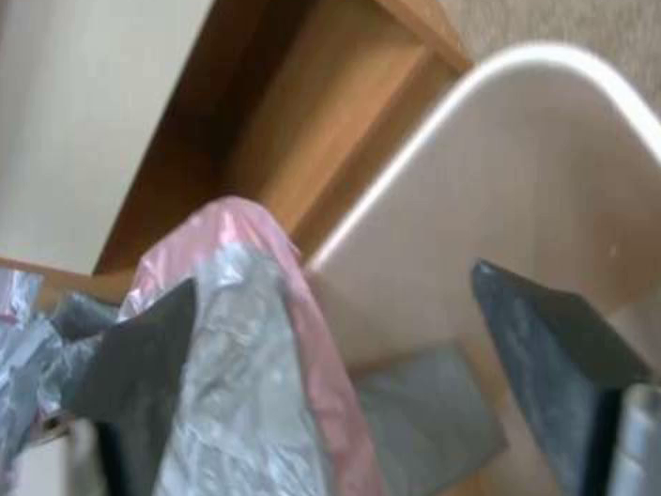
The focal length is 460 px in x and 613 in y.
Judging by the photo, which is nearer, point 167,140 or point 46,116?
point 46,116

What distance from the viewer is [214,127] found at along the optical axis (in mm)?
795

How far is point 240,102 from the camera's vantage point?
741mm

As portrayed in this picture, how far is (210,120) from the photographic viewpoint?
807 millimetres

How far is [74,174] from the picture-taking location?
441 mm

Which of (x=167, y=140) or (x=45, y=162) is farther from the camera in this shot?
(x=167, y=140)

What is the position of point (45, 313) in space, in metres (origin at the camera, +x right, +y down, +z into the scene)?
(-0.617, 0.106, 0.952)

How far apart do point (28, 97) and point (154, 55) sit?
0.359 feet

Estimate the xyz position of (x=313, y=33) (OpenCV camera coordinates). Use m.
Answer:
(-0.024, -0.220, 0.629)

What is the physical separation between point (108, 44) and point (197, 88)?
1.339 ft

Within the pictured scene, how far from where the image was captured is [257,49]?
0.72 meters

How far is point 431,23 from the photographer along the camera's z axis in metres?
0.49

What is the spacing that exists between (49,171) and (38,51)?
0.10m

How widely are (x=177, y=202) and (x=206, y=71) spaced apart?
19.8cm

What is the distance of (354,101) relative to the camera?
553 millimetres

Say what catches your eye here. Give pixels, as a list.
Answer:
- bag (244, 438)
- can (564, 147)

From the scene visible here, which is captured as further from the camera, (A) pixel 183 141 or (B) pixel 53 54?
(A) pixel 183 141

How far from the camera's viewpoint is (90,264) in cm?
52.2
